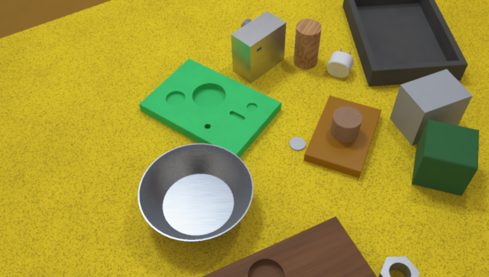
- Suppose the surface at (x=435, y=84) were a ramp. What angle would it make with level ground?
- 0 deg
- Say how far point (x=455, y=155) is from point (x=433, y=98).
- 7.5cm
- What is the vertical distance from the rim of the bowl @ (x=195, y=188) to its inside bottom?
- 2.8cm
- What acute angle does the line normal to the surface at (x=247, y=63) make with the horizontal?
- 0 deg
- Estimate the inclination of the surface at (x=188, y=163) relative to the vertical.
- 39 deg
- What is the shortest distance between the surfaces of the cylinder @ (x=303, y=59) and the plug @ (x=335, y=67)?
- 1.7cm
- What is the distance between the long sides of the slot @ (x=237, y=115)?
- 0.7cm
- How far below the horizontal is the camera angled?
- 51 deg
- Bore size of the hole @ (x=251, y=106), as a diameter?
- 1.3cm
